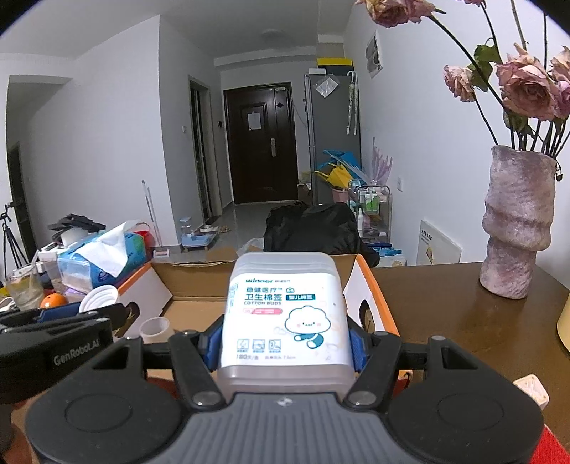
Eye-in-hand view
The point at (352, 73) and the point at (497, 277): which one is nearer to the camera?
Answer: the point at (497, 277)
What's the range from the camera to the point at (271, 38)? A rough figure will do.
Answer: about 3.0 metres
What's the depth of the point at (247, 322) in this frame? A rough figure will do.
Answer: about 0.1 metres
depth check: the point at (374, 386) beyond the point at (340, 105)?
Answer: no
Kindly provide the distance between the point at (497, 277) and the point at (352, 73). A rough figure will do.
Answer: about 2.8 metres
